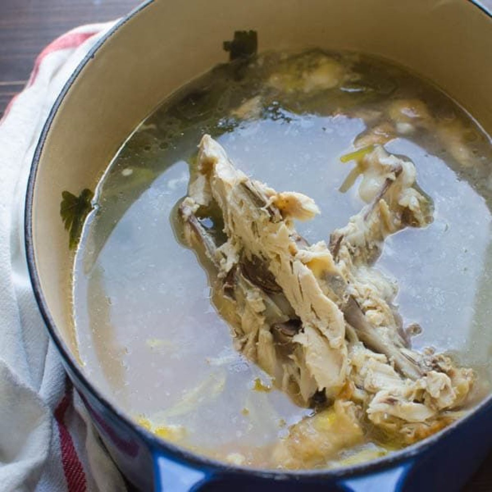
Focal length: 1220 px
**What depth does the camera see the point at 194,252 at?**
594 mm

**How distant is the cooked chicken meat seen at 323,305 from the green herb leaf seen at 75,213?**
149 mm

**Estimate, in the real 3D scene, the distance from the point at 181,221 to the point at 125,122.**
82 mm

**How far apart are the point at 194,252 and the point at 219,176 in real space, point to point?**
41 mm

